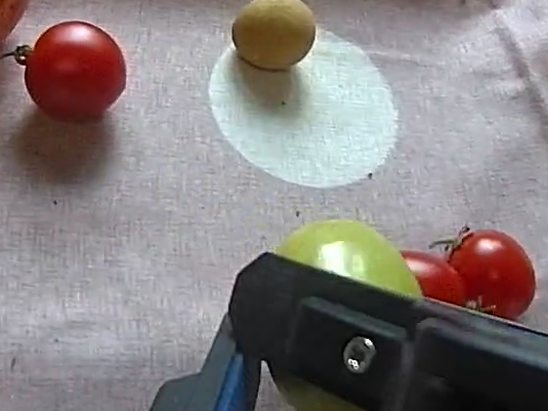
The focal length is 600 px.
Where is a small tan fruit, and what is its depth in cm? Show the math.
Location: (274, 28)
Opposite edges: (231, 32), (316, 32)
Apparent size = 316 - 231 = 85 px
True size ≈ 2.8 cm
Depth = focal length × true size / apparent size = 600 × 2.8 / 85 = 19.8 cm
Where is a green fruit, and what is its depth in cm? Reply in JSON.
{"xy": [350, 249], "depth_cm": 11.8}
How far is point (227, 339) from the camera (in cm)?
10.5
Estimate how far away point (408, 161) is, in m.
0.20
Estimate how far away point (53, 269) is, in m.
0.14
